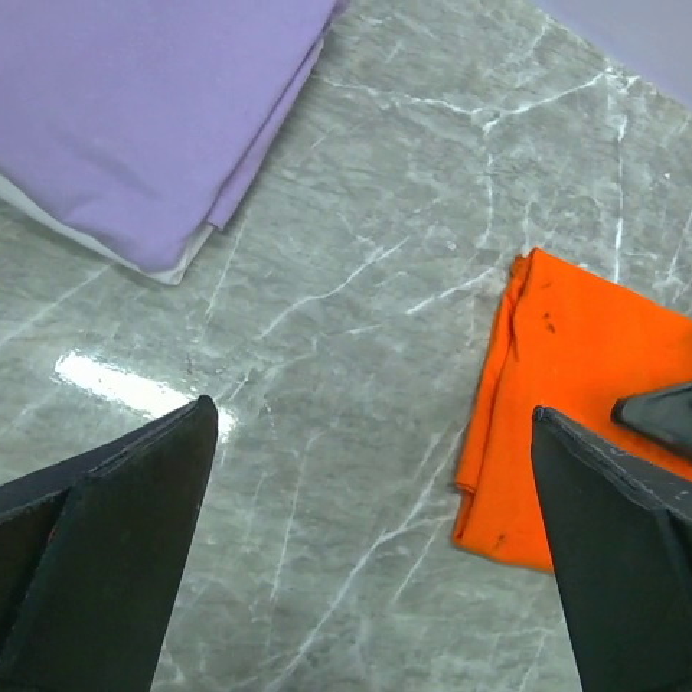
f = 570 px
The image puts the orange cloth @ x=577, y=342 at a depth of 40 centimeters.
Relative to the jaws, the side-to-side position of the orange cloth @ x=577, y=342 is 13 centimeters to the right.
